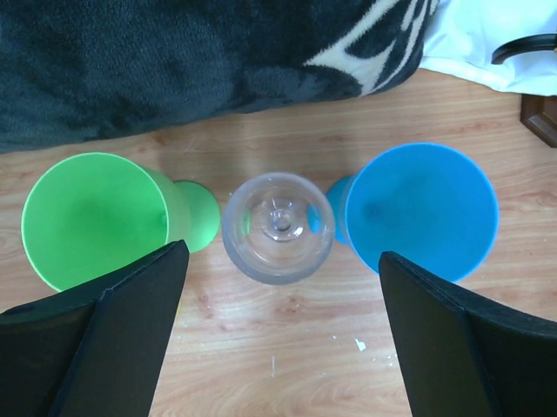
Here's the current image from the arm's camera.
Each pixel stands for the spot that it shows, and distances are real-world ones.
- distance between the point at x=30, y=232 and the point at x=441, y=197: 25.1 centimetres
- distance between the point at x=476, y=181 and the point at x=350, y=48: 11.0 centimetres
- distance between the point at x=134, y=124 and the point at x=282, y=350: 26.0 centimetres
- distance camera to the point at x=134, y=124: 22.3 centimetres
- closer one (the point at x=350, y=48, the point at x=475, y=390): the point at x=475, y=390
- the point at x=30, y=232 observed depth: 19.0 centimetres
